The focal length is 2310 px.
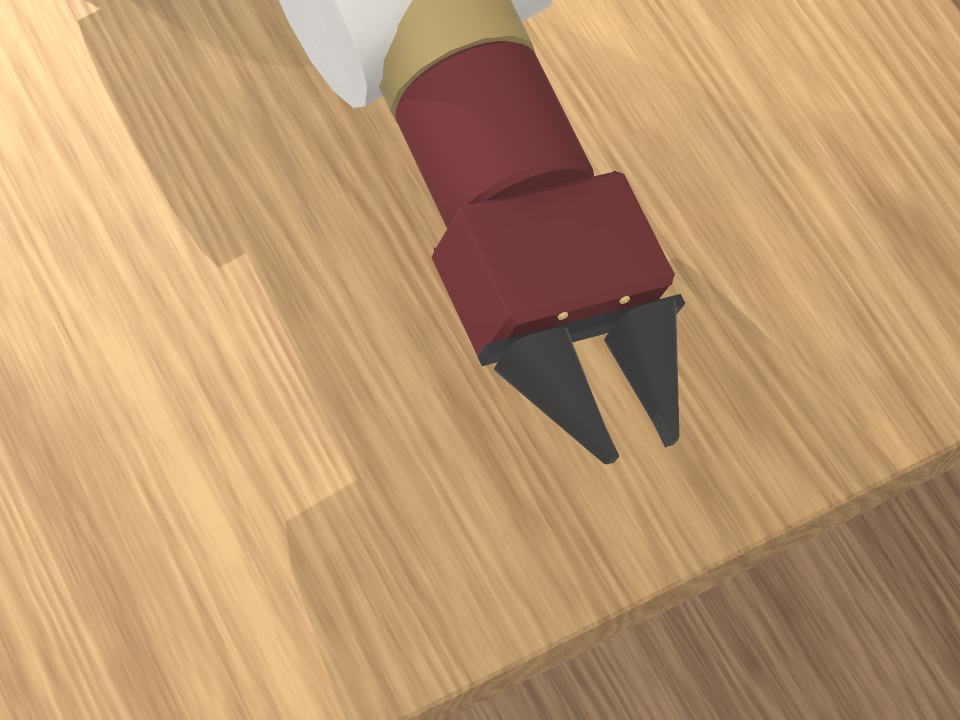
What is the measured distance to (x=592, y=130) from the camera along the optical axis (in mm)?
1287

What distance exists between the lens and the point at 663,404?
1061 mm

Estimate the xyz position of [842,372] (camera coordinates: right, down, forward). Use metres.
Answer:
(0.190, 0.007, 1.209)

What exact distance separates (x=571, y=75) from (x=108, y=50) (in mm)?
266

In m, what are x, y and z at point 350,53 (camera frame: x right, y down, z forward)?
(-0.062, -0.147, 1.105)

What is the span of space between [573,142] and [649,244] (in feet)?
0.197

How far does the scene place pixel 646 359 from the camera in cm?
106.5

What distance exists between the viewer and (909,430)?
1.192m

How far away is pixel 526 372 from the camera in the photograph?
3.435 ft

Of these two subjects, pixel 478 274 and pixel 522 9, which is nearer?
pixel 478 274

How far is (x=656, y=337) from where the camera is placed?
3.505 feet

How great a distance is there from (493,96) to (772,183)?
24.6 centimetres

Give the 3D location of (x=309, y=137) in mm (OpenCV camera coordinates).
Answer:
(-95, -124, 1290)

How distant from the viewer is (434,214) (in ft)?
4.144

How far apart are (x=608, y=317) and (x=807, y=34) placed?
0.317 metres

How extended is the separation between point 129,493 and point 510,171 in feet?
0.911

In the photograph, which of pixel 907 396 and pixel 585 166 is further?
pixel 907 396

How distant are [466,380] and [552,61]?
0.210m

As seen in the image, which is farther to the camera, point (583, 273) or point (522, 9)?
point (522, 9)

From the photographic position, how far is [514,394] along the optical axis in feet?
3.964

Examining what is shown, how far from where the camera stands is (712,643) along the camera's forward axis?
2067 millimetres
